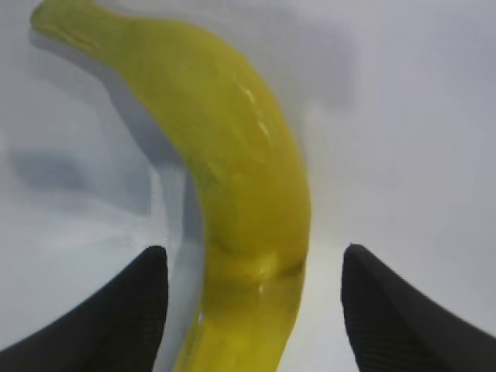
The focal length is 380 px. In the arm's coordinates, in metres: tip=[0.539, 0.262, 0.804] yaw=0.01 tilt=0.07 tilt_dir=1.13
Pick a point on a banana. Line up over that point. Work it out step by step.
Banana: pixel (232, 178)
Going straight down, the gripper lands at: (254, 266)
Offset right in the picture: about -0.007 m
Offset up in the picture: about 0.030 m
Picture right, in the arm's axes = (cos(yaw), sin(yaw)) = (cos(0.01), sin(0.01)) = (1.000, 0.010)
Picture up, in the arm's axes = (-sin(yaw), cos(yaw)) = (-0.010, 1.000)
Move = offset right * picture right + offset up * picture up = -0.007 * (1.000, 0.010) + 0.030 * (-0.010, 1.000) = (-0.007, 0.030) m
Goal = tip + move = (0.539, 0.262) + (-0.007, 0.030) = (0.532, 0.292) m
Distance to move = sqrt((-0.007)^2 + 0.030^2) = 0.031 m
Lined up before the move (within 0.02 m)? 0.031 >= 0.02, so no
